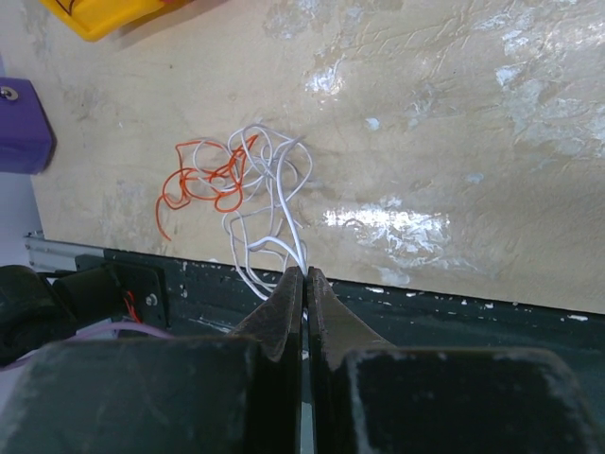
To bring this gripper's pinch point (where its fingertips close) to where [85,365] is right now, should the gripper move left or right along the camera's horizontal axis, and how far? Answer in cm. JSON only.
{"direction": "left", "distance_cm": 1.8}

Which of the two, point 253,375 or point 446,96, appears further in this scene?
point 446,96

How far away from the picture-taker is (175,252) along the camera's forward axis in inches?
15.31

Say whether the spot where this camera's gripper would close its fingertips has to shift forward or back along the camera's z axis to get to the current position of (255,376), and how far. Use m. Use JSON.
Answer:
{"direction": "back", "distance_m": 0.111}

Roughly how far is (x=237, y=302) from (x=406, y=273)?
16.8cm

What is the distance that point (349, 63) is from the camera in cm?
23.5

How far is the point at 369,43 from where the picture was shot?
225 mm

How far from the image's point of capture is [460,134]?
207 mm

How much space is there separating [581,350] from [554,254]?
0.170 feet

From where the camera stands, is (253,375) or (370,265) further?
(370,265)

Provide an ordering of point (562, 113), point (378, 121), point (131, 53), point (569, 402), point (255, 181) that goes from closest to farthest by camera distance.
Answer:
point (569, 402)
point (562, 113)
point (378, 121)
point (255, 181)
point (131, 53)

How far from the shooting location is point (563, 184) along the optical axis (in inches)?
7.26

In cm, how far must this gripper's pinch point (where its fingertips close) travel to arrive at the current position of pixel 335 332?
6.7

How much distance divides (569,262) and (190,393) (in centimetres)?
21.5

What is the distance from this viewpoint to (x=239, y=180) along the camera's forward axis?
0.313 m

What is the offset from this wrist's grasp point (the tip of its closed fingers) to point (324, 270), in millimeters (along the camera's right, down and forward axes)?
(12, 11, 132)

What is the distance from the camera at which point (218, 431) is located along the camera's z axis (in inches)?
1.16

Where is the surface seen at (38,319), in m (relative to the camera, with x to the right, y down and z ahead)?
(-0.264, 0.084, 0.356)

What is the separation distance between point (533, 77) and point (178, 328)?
385 millimetres

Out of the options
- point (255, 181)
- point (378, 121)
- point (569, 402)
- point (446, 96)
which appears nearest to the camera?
point (569, 402)

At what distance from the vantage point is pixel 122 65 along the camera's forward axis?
1.224 feet

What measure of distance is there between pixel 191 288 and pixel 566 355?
1.045ft

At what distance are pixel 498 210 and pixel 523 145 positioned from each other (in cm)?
3.6

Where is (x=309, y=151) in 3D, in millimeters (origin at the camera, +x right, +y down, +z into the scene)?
(0, -58, 267)

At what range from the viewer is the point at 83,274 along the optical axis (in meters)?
0.426

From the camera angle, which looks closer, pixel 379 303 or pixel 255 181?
pixel 379 303

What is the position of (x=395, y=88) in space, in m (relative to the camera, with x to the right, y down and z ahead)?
(0.051, -0.086, 0.222)
